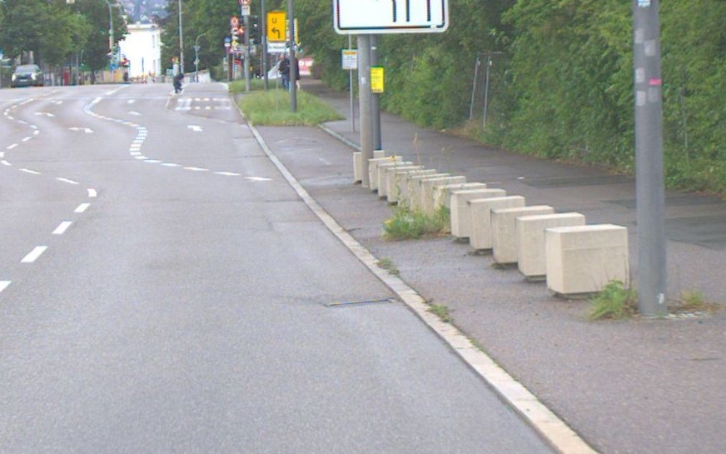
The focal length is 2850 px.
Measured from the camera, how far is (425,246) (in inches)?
1122

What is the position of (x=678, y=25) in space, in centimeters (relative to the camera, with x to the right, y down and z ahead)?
(389, -246, 3535)

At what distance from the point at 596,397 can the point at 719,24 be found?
59.6 ft

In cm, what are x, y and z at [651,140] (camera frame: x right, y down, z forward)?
(443, -133, 4405)

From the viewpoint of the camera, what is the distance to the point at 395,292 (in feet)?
75.7

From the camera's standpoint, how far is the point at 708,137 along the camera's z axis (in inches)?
1463

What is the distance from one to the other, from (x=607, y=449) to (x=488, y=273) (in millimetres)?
11462

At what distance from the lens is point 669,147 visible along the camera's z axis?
43.0 meters

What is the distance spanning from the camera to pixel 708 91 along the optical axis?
38.4 m

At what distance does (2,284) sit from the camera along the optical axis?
23.8 metres

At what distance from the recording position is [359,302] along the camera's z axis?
74.1 ft

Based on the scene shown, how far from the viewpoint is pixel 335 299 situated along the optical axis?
2297cm

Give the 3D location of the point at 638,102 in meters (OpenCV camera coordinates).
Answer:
(4.29, -1.94, 44.66)

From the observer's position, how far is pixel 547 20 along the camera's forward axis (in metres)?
49.6
